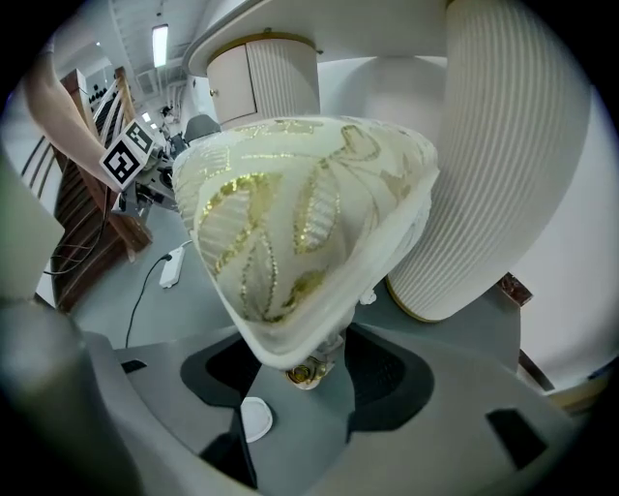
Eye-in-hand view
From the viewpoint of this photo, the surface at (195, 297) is 16.7 inches away.
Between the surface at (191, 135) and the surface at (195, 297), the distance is 83.8 inches.
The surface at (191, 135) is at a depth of 49.8 inches.
